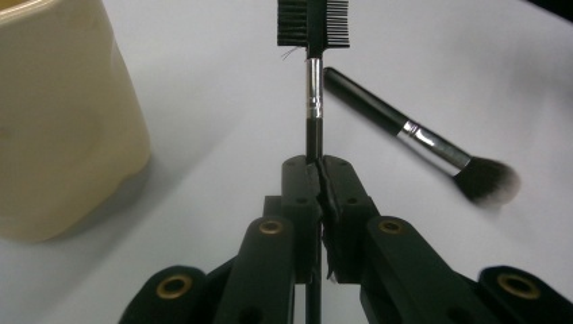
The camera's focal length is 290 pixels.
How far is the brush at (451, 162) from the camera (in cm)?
20.1
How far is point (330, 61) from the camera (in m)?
0.263
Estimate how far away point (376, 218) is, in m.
0.075
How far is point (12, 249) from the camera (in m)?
0.143
